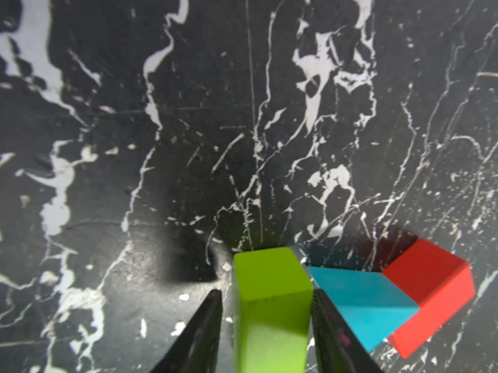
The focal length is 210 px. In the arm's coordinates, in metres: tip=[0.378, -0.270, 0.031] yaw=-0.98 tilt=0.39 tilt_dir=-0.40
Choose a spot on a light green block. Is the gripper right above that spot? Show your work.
Light green block: pixel (271, 307)
Going straight down, the gripper lands at: (268, 301)
Gap right in the image ≈ -0.004 m
Gap up in the image ≈ 0.011 m, after correcting for the viewing angle (in raw pixels, the point is below the landing spot)
Image right, in the arm's axes = (cos(yaw), sin(yaw)) = (cos(-0.98), sin(-0.98)) = (0.557, -0.830)
Image up, in the arm's axes = (-sin(yaw), cos(yaw)) = (0.830, 0.557)
Move = gap right · image right + gap up · image up = -0.004 · (0.557, -0.830) + 0.011 · (0.830, 0.557) = (0.007, 0.009) m
Target = tip + move = (0.378, -0.270) + (0.007, 0.009) = (0.385, -0.261) m
Length of the move = √(0.007² + 0.009²) = 0.011 m
Lined up (within 0.02 m)? 0.011 < 0.02, so yes
